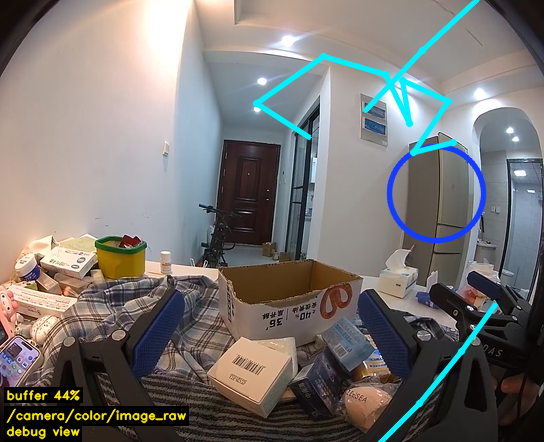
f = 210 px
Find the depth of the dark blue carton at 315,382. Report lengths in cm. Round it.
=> 14 cm
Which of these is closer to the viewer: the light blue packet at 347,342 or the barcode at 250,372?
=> the barcode
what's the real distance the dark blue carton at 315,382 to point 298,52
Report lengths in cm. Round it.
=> 230 cm
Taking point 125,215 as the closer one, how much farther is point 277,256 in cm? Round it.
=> 267 cm
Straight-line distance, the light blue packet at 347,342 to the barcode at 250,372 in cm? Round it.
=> 14 cm
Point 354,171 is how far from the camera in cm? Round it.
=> 170 cm
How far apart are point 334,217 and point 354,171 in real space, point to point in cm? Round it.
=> 45 cm
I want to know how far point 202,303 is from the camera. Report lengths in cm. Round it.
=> 38 cm
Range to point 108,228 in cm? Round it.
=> 72 cm
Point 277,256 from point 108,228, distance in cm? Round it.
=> 296 cm
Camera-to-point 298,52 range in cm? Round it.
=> 148 cm
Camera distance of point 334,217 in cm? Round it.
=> 173 cm
